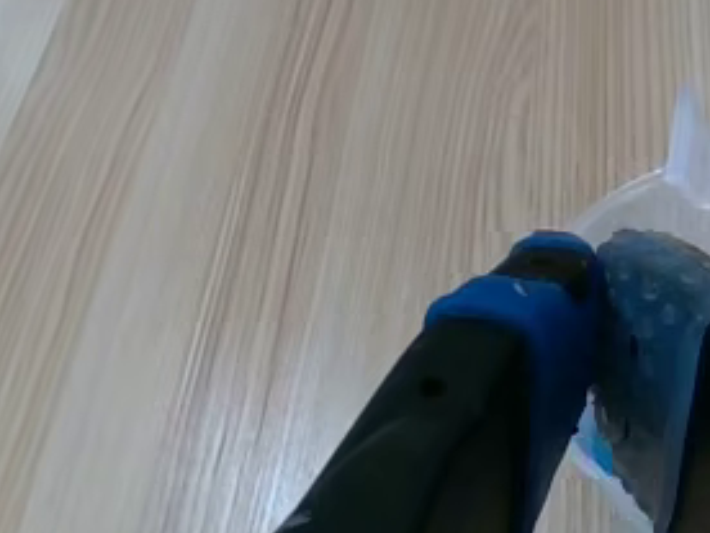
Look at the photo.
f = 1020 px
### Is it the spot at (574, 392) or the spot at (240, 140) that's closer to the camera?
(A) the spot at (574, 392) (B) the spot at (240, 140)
A

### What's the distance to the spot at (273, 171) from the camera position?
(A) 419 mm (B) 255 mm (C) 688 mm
A

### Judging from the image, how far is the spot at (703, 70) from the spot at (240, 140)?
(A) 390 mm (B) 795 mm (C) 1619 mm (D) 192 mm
D

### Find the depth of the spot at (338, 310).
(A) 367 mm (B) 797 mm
A

